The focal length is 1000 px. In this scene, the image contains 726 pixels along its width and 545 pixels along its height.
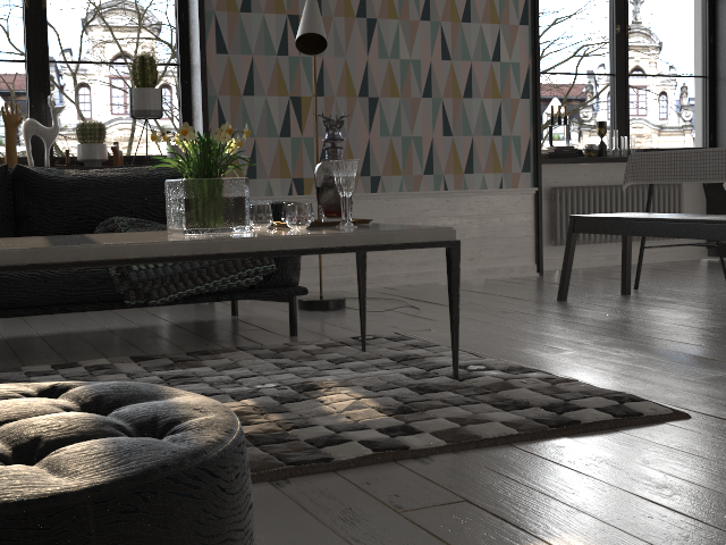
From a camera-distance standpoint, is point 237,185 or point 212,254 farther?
point 237,185

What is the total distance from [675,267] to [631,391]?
4.34 metres

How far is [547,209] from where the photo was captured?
7214 millimetres

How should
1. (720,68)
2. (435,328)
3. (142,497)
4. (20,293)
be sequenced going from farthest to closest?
(720,68)
(435,328)
(20,293)
(142,497)

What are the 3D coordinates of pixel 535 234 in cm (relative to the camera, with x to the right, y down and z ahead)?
(117, -26, 683)

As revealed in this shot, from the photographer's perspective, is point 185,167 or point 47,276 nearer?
point 185,167

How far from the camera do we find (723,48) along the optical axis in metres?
7.57

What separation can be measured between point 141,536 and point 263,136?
5.01 meters

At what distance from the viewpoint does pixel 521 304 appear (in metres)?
5.26

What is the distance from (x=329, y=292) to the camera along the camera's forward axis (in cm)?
612

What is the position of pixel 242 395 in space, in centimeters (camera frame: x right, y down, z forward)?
(-37, 37, 306)

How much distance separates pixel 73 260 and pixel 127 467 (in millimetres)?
1648

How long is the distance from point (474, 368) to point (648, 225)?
1.79 m

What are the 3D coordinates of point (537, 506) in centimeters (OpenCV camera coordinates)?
(35, 47, 202)

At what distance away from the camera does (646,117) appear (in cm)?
4606

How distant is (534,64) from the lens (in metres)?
6.72

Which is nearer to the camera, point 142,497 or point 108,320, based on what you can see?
point 142,497

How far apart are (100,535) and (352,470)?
1.27 metres

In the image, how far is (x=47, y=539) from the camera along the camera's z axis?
1.03 metres

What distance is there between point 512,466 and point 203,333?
247 centimetres

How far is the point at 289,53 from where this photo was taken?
237 inches

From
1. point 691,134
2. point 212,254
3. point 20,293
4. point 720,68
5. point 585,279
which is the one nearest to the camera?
point 212,254

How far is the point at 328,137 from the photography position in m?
3.57
